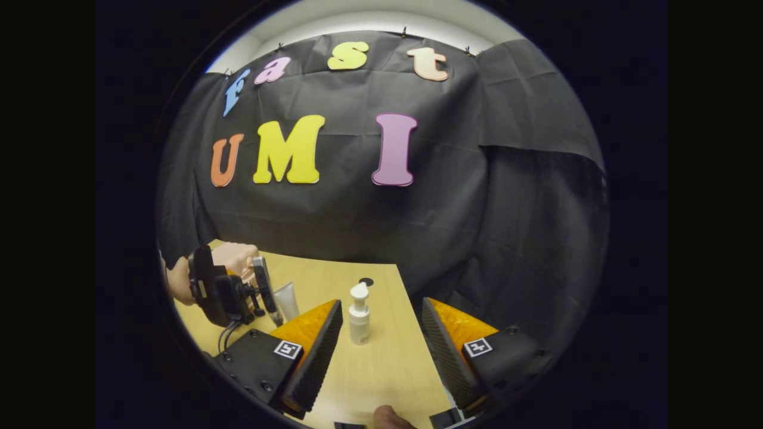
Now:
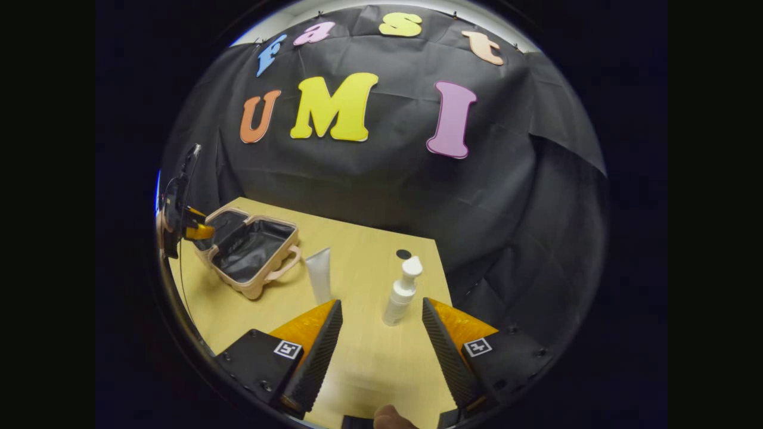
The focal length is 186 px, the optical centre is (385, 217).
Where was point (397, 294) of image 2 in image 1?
[353, 315]
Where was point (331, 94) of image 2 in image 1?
[285, 139]
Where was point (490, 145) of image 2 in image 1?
[436, 166]
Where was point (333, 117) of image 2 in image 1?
[288, 162]
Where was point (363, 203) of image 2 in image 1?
[324, 238]
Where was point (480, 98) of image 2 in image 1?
[421, 121]
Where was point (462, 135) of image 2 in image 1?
[405, 163]
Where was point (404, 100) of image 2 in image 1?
[349, 138]
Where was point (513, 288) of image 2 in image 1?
[485, 297]
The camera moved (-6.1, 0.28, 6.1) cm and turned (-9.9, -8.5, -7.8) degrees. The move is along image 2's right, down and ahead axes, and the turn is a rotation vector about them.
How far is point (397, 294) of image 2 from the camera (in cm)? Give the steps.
Match in image 1: (353, 315)
Lens distortion: too large to triangulate
Depth by eye ≈ 31.4 cm
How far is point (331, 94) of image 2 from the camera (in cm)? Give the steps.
Match in image 1: (285, 139)
Lens distortion: too large to triangulate
Depth by eye ≈ 55.1 cm
